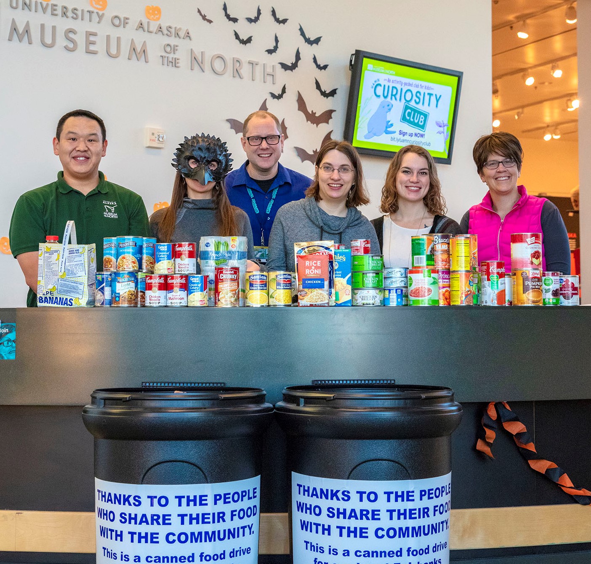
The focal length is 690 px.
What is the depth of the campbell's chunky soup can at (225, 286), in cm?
215.0
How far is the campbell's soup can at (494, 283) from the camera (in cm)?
230.5
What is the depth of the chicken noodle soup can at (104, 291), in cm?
217.8
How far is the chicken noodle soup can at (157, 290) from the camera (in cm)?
212.9
